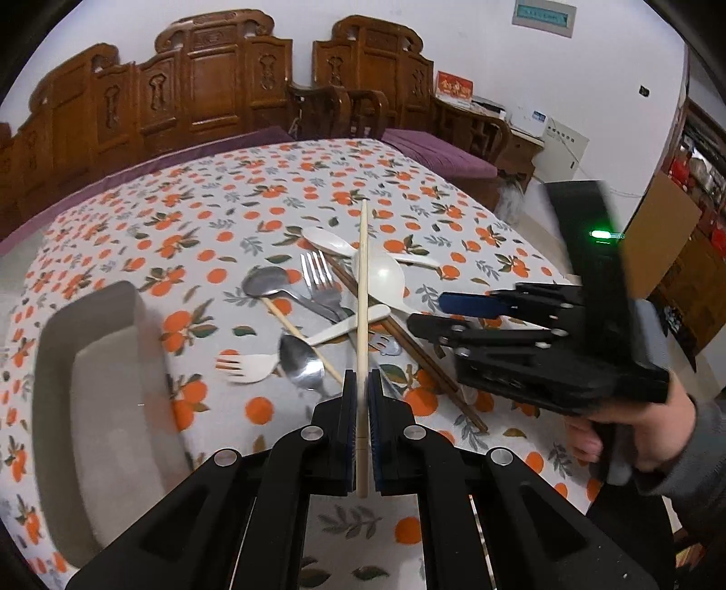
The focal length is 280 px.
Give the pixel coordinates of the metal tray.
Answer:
[104,390]

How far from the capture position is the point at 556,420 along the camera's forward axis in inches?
7.83

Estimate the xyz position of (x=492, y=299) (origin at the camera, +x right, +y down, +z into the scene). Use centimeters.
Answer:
(9.8, -0.7, 19.4)

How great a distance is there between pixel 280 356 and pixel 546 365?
0.559 ft

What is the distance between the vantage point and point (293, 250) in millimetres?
298

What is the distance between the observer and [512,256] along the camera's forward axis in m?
0.363

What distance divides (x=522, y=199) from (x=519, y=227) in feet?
0.648

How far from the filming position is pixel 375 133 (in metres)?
0.727

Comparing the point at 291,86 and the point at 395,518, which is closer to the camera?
the point at 395,518

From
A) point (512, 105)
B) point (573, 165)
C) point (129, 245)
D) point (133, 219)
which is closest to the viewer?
point (129, 245)

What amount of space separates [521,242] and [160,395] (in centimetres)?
50.3

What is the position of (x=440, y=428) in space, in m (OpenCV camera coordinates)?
(0.058, 0.089, 0.189)

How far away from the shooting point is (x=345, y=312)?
250 millimetres

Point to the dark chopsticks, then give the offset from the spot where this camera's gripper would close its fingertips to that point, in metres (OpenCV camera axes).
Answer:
[422,358], offset (0.050, 0.007, 0.095)

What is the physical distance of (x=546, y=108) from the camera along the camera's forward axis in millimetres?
1076

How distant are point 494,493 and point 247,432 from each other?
16.4 cm

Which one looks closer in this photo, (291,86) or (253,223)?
(253,223)

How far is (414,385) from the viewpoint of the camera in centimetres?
21.1

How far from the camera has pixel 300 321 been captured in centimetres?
23.7
